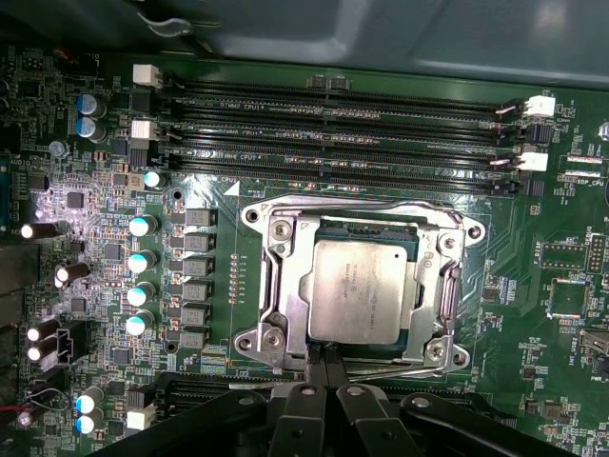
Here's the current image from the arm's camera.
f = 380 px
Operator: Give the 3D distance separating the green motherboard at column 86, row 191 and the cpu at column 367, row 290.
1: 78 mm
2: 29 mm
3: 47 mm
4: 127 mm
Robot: 4
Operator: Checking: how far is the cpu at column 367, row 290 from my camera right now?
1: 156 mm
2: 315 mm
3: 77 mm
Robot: 1
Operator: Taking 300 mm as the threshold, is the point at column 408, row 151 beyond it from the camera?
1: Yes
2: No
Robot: 2
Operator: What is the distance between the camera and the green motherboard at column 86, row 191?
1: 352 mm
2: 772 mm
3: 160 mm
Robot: 3
